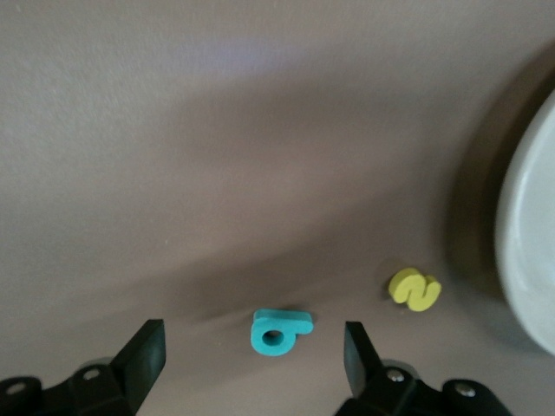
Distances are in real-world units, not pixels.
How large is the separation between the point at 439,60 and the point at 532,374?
20.3 cm

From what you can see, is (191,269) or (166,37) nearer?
(166,37)

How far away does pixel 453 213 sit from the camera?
0.566 ft

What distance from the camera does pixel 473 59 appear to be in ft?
0.49

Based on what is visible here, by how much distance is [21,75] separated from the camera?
137mm

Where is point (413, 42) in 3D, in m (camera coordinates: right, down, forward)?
(0.059, -0.073, 0.146)

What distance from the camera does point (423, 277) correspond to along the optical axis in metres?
0.17

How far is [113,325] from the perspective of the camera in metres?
0.17

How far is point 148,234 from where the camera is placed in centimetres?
16.2

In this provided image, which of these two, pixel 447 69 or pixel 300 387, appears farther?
pixel 300 387

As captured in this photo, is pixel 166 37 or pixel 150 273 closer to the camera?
pixel 166 37

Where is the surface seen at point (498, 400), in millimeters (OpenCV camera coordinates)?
(62, 55, 95)

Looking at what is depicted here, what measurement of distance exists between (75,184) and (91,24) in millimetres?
68

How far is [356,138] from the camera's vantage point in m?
0.16

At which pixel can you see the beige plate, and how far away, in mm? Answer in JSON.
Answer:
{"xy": [533, 251], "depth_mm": 179}

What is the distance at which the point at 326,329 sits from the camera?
18.8 centimetres

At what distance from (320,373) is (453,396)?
112 mm
